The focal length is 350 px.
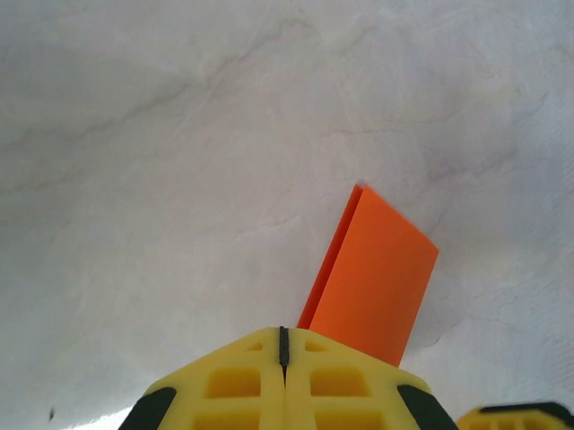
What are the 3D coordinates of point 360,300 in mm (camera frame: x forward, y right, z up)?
(215, 48, -52)

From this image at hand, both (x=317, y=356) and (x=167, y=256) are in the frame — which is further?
(x=167, y=256)

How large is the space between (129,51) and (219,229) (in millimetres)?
80

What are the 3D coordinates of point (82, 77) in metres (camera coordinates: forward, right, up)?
(0.126, -0.072, 0.050)

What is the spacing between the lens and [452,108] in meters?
0.269

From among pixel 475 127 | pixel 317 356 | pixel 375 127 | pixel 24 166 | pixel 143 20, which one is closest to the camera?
pixel 317 356

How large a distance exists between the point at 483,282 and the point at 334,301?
183mm

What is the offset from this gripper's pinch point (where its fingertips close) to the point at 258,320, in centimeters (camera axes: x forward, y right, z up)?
(8.0, -1.2, -1.6)

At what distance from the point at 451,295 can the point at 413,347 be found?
0.058m

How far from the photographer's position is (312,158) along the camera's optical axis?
189mm

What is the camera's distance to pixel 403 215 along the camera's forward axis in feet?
0.779

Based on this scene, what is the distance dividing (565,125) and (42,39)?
0.516 meters

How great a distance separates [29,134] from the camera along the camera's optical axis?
0.117 m

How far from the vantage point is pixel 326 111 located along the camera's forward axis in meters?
0.194

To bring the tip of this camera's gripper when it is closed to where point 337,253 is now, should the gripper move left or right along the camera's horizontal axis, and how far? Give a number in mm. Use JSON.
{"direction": "right", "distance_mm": 31}

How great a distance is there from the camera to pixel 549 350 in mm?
410

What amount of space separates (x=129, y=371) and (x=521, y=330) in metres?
0.384

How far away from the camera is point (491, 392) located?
325 millimetres

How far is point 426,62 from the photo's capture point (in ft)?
0.811

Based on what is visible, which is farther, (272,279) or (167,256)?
(272,279)

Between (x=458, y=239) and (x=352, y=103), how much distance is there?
0.498 feet

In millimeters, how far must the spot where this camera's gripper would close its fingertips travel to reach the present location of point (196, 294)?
72

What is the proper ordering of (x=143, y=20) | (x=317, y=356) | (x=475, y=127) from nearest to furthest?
(x=317, y=356) → (x=143, y=20) → (x=475, y=127)

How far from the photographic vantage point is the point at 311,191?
19.0 centimetres

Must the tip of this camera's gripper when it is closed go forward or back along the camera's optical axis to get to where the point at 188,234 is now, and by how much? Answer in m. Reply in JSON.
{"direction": "forward", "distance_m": 0.058}

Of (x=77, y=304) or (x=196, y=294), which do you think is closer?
(x=77, y=304)

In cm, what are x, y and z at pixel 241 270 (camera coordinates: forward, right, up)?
(16.6, -1.9, -2.6)
